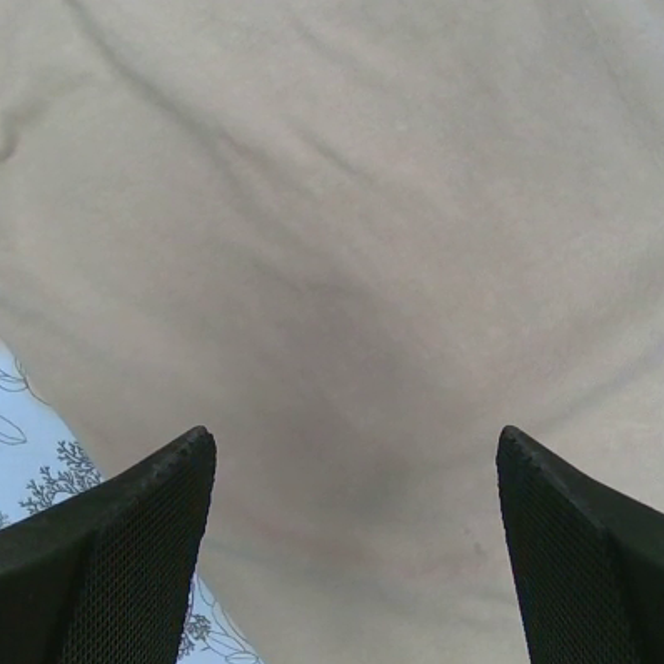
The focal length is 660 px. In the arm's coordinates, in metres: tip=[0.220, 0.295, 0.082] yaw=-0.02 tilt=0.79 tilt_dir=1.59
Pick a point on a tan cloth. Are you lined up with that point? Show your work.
Tan cloth: at (352, 209)
Spot straight below the gripper: (362, 400)
Gap right in the image ≈ -0.003 m
Gap up in the image ≈ 0.061 m
Image right, in the arm's axes = (cos(yaw), sin(yaw)) = (cos(-0.02), sin(-0.02)) = (1.000, -0.020)
Image up, in the arm's axes = (-sin(yaw), cos(yaw)) = (0.020, 1.000)
Move = gap right × image right + gap up × image up = -0.003 × (1.000, -0.020) + 0.061 × (0.020, 1.000) = (-0.002, 0.061) m
Target = tip + move = (0.220, 0.295) + (-0.002, 0.061) = (0.218, 0.356) m
Distance to move = √((-0.002)² + 0.061²) = 0.061 m
Lined up (within 0.02 m)? 0.061 ≥ 0.02, so no
